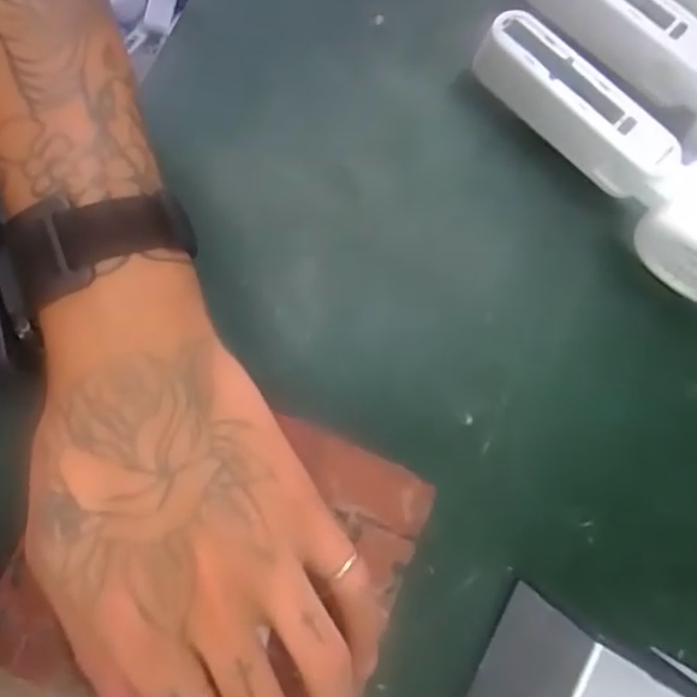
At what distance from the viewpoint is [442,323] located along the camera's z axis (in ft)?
1.134

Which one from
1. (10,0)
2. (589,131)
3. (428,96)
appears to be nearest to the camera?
(10,0)

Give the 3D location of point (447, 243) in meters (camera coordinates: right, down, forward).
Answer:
(0.047, -0.053, 0.345)

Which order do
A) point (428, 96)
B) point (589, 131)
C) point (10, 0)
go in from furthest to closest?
point (428, 96), point (589, 131), point (10, 0)

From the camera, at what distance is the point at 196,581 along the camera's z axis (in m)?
0.245

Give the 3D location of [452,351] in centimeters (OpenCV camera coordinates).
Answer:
(4.8, -0.2, 34.6)

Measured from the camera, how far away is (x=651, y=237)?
33.0 cm

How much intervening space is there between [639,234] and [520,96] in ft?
0.278

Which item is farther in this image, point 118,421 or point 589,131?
point 589,131

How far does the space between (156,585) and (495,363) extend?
18.4cm

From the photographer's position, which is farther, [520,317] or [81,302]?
[520,317]

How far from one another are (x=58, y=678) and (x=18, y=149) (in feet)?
0.654

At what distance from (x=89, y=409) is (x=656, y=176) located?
0.257 metres

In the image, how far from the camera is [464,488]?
34.8 centimetres

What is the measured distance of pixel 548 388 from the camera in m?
0.353

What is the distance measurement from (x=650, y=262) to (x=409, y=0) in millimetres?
174

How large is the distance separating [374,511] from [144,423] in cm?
10.5

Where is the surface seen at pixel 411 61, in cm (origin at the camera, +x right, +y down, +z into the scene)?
(3.2, -14.8, 34.8)

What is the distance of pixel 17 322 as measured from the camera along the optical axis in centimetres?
26.0

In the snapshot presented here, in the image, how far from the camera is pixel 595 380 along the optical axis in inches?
14.11

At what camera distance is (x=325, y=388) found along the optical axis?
343 millimetres

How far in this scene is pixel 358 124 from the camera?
347mm

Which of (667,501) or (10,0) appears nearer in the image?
(10,0)
